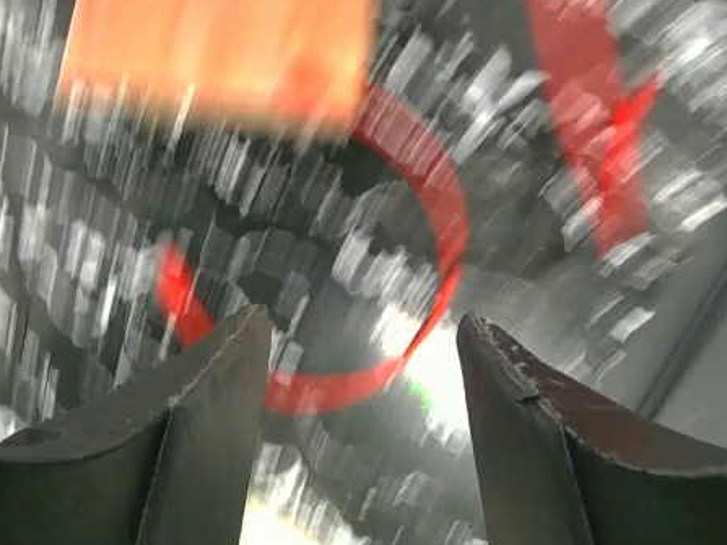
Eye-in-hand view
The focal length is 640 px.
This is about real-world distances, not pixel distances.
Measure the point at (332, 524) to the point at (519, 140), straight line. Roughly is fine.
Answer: roughly 30 centimeters
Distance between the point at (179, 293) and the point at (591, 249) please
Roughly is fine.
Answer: roughly 29 centimeters
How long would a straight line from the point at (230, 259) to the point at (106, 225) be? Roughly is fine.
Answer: roughly 9 centimeters
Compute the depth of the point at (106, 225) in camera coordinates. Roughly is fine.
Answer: roughly 44 centimeters
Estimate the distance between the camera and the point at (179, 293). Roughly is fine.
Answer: roughly 44 centimeters
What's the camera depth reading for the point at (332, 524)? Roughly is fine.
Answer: roughly 42 centimeters
